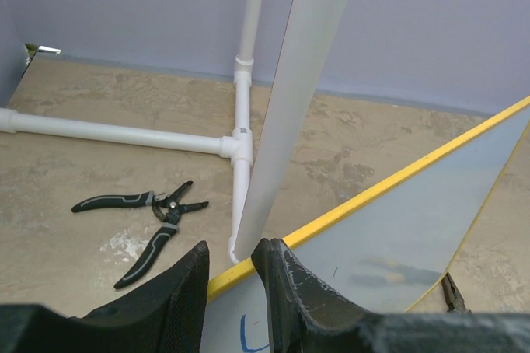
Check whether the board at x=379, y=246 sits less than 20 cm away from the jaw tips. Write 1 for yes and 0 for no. 1
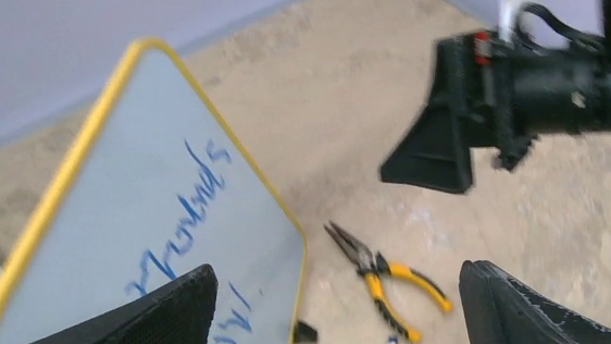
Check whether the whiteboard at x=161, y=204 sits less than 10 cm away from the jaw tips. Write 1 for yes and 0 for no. 0
